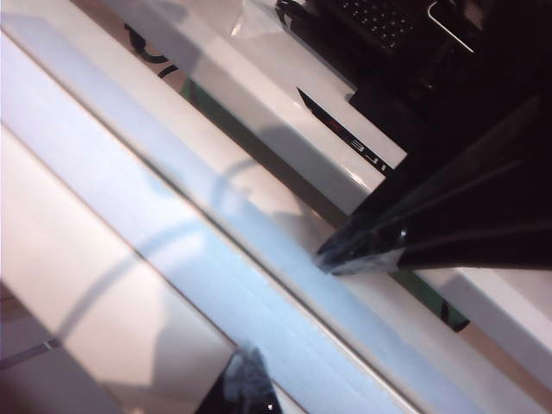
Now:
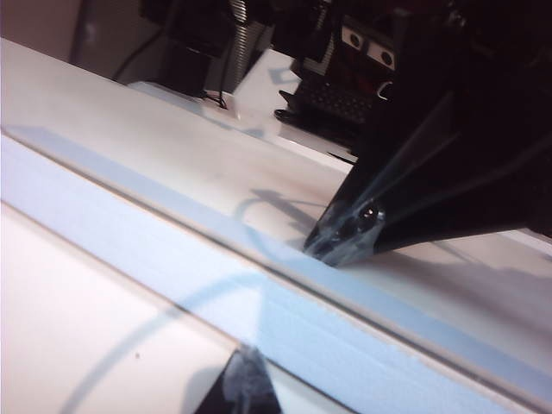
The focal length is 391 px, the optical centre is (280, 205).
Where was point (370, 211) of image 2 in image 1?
moved
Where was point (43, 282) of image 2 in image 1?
out of view
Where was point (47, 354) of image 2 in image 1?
out of view
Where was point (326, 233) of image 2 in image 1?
moved
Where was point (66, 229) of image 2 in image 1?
out of view
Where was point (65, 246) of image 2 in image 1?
out of view
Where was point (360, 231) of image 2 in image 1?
moved
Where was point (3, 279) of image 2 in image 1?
out of view
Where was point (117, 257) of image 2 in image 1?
out of view
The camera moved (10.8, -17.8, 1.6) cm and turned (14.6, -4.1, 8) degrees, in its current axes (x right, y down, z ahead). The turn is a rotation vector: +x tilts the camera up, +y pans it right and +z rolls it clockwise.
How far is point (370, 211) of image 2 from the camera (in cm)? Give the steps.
Same point in image 1: it moved, so can't triangulate
Depth ≈ 10.6 cm
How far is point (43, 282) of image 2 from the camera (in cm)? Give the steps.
Same point in image 1: out of view, so can't triangulate
Depth ≈ 11.5 cm
